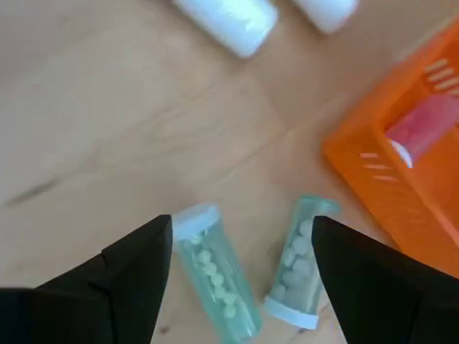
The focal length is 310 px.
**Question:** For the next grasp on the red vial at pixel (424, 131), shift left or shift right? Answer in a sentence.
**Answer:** The red vial at pixel (424, 131) is positioned to the gripper's right.

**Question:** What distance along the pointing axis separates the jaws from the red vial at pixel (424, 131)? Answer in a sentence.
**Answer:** The forward distance from the fingertips along the approach axis to the red vial at pixel (424, 131) is 11.0cm.

